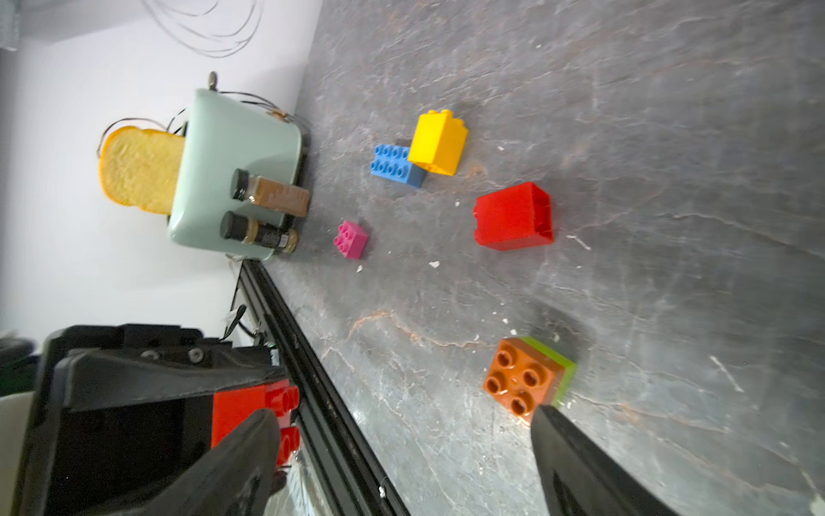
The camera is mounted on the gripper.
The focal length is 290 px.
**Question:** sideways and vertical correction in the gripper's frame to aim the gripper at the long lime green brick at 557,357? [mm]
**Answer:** right: 90 millimeters and down: 39 millimeters

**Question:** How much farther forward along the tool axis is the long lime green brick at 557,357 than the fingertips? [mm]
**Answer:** around 67 millimeters

